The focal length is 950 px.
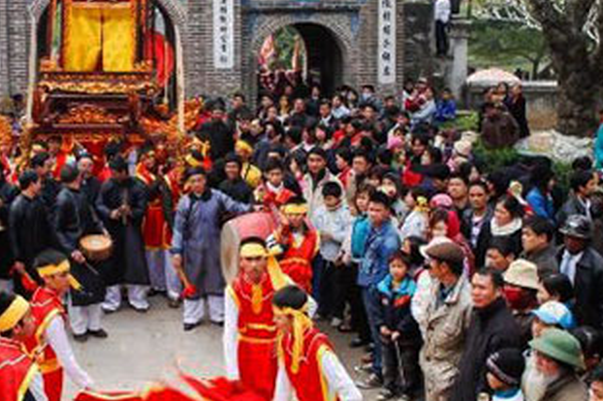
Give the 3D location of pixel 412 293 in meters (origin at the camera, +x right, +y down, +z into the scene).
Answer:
(0.73, 0.62, 6.70)

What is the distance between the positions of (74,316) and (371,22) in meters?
11.6

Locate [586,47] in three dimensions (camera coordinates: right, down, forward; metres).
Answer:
(3.80, -2.08, 13.19)

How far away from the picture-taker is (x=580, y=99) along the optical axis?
13.4 metres

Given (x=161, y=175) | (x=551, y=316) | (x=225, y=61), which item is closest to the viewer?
(x=551, y=316)

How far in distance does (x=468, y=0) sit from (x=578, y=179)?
24.6m

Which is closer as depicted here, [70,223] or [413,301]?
[413,301]

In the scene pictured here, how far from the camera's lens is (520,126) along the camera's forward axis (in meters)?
14.2

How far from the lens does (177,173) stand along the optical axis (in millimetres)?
9812

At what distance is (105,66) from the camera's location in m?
12.0

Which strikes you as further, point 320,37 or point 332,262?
point 320,37

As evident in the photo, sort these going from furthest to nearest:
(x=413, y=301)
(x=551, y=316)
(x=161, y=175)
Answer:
(x=161, y=175)
(x=413, y=301)
(x=551, y=316)

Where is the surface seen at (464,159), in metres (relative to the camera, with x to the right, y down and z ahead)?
(1.49, -0.39, 9.05)

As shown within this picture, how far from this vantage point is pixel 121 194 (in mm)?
8654

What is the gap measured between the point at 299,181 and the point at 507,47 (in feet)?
70.2

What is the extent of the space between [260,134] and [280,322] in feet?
25.3

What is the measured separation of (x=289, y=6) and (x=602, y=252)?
12.3 meters

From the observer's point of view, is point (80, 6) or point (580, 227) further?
point (80, 6)

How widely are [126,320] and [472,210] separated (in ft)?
10.9

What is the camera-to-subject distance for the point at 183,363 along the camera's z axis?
7.72 m

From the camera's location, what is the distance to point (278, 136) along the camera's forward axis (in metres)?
11.7

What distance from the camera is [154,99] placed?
1153 cm

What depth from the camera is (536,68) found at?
28.8m
